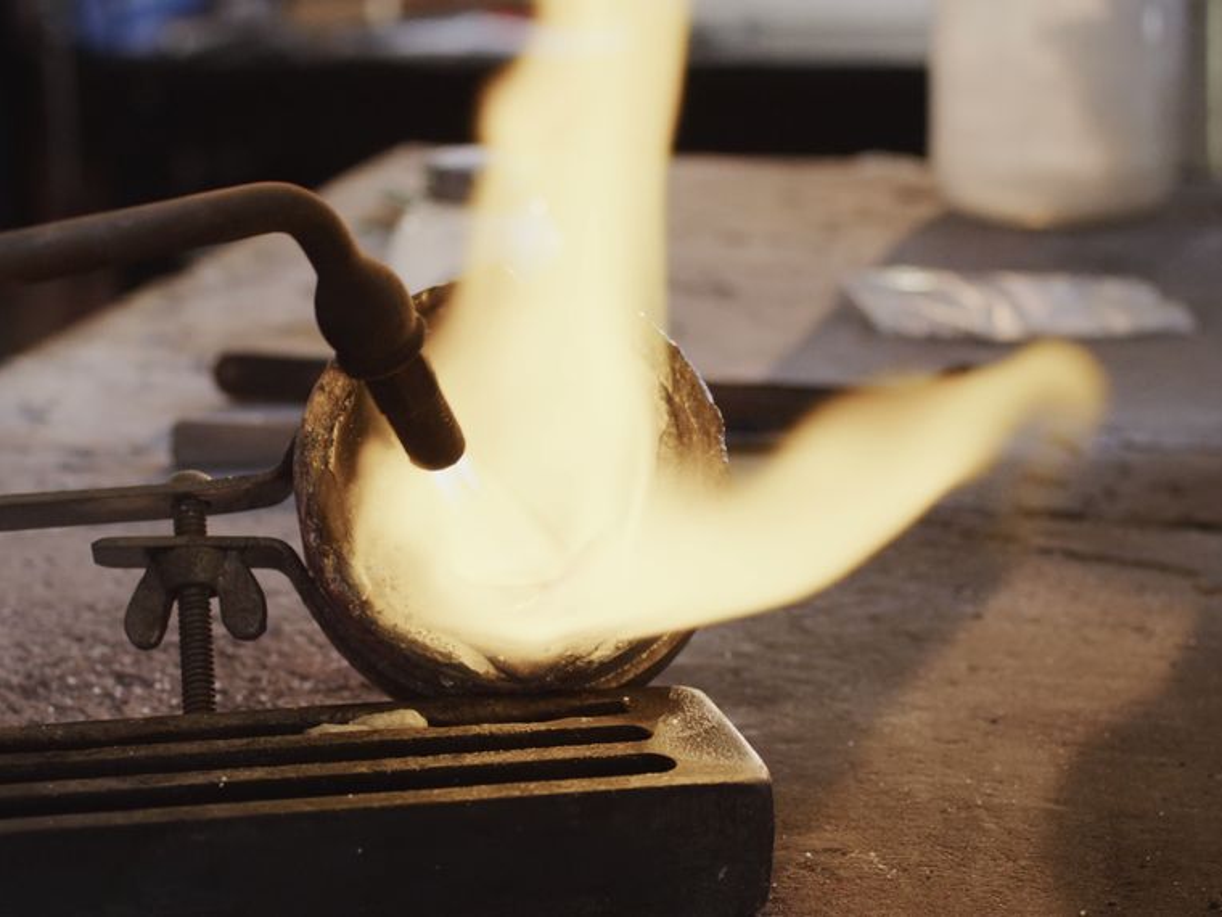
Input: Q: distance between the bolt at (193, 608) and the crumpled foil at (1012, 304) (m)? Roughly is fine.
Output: 0.39m
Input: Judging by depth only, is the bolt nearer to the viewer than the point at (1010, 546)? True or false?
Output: True
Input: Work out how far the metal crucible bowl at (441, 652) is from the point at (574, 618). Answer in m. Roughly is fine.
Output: 0.03m
